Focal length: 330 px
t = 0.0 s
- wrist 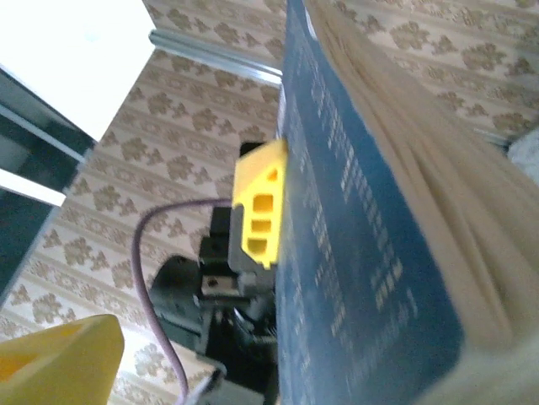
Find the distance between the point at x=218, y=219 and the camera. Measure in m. 0.221
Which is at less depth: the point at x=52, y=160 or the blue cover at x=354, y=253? blue cover at x=354, y=253
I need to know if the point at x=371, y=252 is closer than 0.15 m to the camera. yes
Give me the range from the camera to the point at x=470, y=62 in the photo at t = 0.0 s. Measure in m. 0.604
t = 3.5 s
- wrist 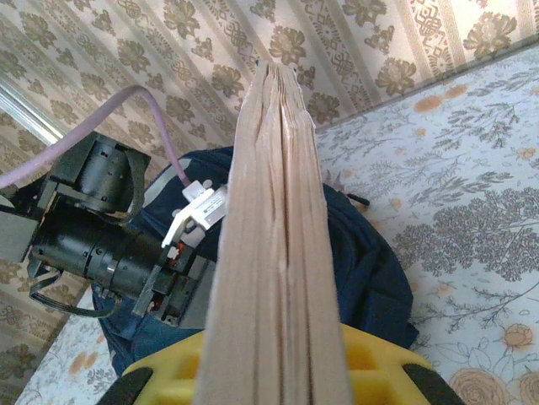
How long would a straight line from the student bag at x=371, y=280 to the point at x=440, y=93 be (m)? 0.362
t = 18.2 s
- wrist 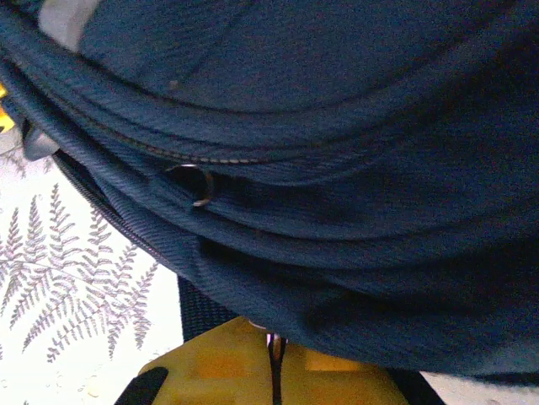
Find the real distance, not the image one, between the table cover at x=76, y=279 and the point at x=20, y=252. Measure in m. 0.054
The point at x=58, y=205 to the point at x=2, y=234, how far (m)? 0.052
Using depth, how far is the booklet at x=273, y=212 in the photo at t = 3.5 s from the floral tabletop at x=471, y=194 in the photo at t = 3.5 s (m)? 0.363
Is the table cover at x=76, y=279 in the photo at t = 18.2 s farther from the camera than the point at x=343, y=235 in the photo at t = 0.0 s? yes
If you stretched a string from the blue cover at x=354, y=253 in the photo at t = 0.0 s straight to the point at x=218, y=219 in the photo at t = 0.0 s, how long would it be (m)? 0.153
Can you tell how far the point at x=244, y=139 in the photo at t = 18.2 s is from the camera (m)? 0.067
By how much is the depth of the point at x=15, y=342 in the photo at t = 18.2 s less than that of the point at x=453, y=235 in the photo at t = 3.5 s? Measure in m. 0.142
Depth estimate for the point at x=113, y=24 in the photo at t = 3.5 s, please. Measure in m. 0.607
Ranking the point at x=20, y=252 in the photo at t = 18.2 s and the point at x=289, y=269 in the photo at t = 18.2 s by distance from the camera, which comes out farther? point at x=20, y=252 in the photo at t = 18.2 s
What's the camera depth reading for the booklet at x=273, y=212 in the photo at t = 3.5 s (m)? 0.069
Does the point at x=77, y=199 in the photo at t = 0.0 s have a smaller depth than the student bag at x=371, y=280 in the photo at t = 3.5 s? no
